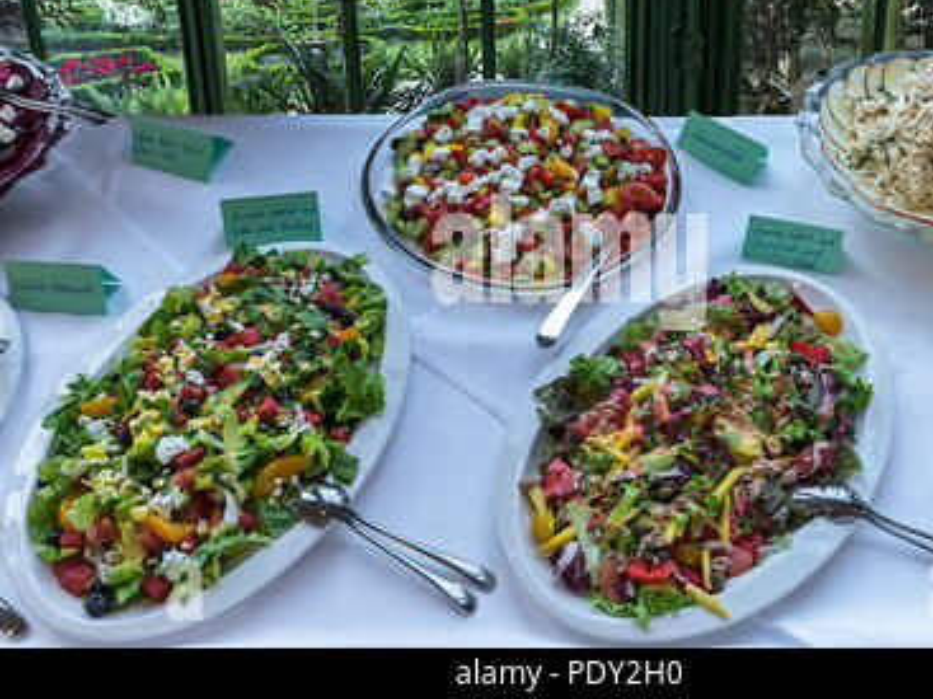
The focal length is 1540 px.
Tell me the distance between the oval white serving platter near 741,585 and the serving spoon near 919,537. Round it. The 3D distance between the oval white serving platter near 741,585 and the serving spoon near 919,537 comes to 0.2m.
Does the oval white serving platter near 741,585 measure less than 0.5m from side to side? Yes.
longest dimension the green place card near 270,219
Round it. The real-world length of the green place card near 270,219 comes to approximately 0.1m.
